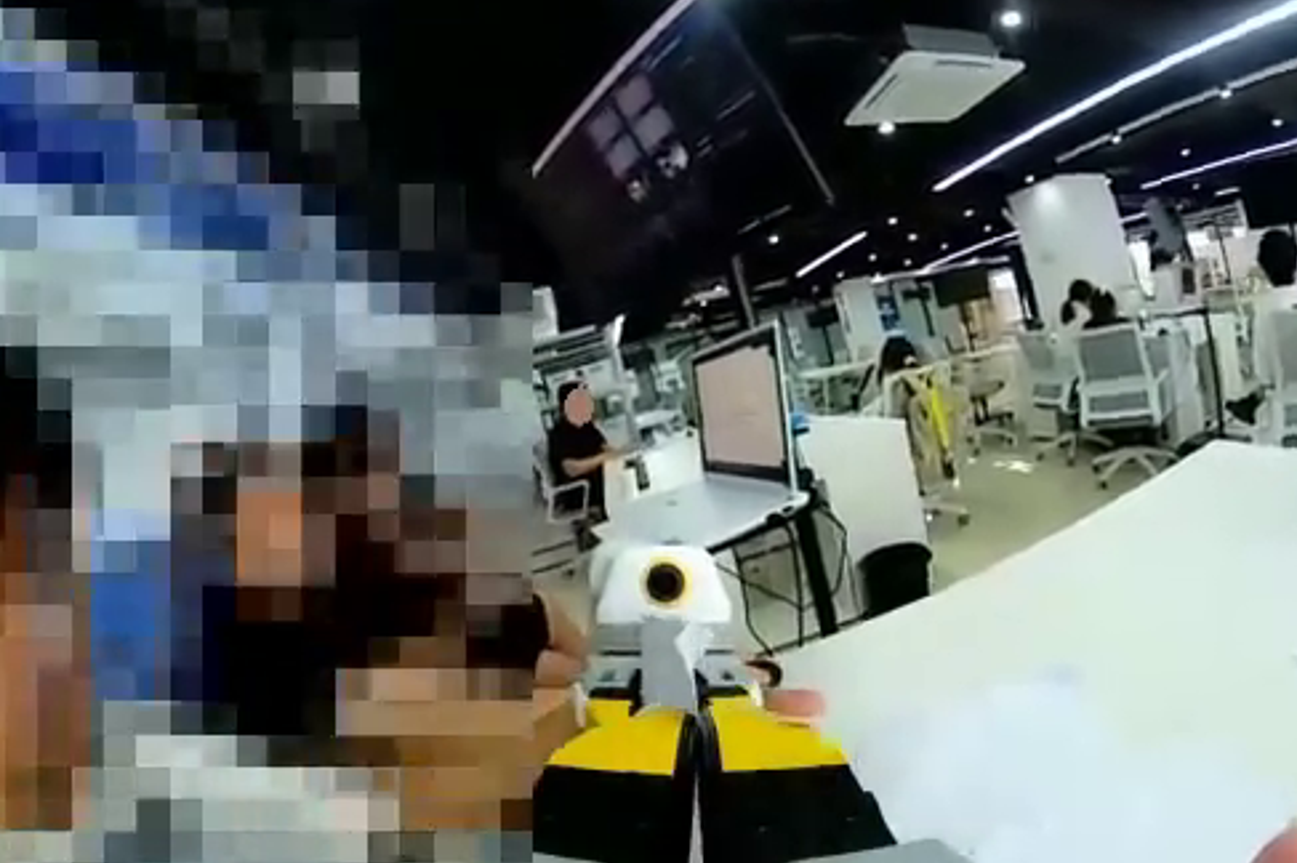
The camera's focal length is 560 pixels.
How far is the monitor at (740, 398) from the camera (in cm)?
89.0
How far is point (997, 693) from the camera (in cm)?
42.9
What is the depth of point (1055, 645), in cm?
45.7
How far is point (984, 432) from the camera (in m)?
4.294
